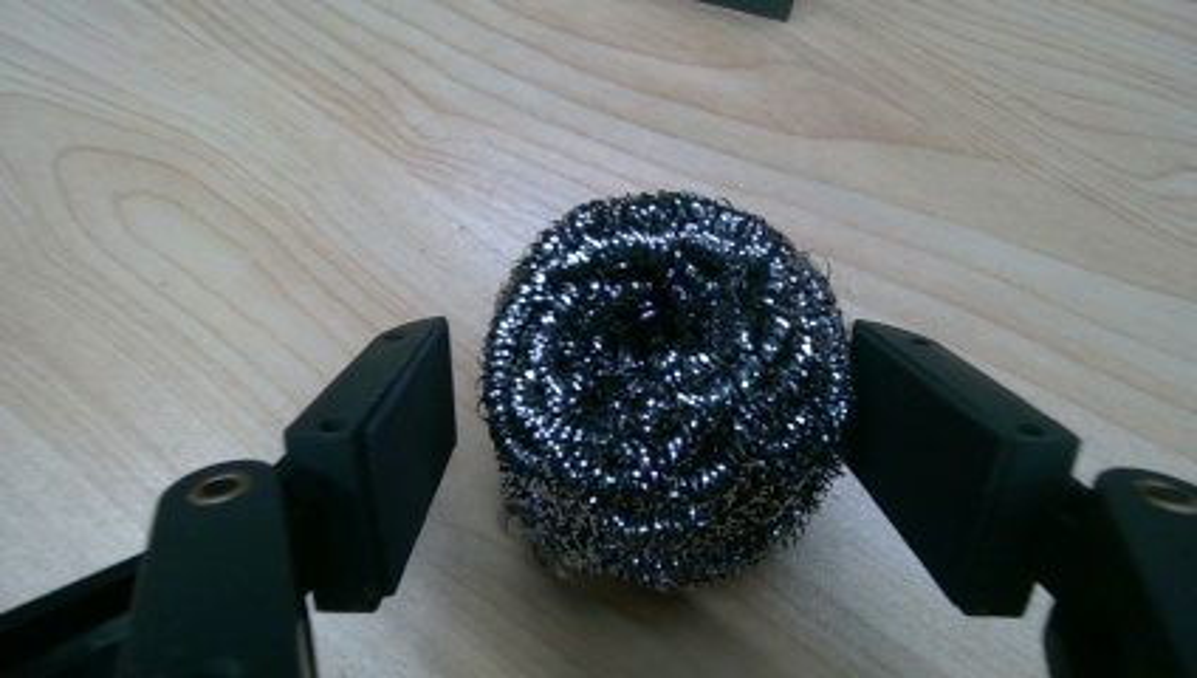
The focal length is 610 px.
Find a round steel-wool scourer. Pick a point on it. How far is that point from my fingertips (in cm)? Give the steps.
Where the fingertips would meet: pixel (645, 386), depth ≈ 11.2 cm
Round steel-wool scourer: pixel (667, 385), depth ≈ 7.7 cm
Forward = object depth − fingertip depth = 7.7 − 11.2 = -3.5 cm
Right of the fingertips ≈ 0.0 cm
Down from the fingertips ≈ -0.3 cm
Straight-line distance = √(forward² + right² + down²) = √((-3.5)² + 0.0² + (-0.3)²) = 3.5 cm
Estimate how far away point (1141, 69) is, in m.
0.160
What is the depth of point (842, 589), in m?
0.111
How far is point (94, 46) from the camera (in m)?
0.160
